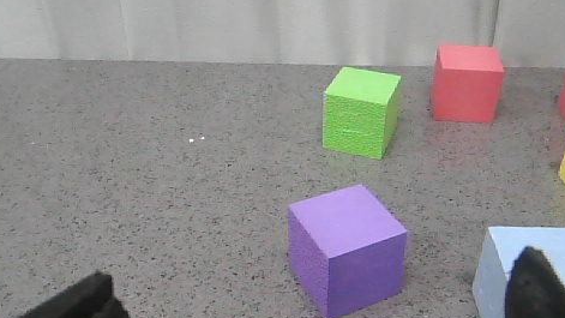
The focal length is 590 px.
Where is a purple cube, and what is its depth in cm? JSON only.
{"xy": [347, 241], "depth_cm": 37.7}
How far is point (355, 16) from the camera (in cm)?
70.2
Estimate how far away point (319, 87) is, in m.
0.684
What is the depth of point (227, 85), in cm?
67.9
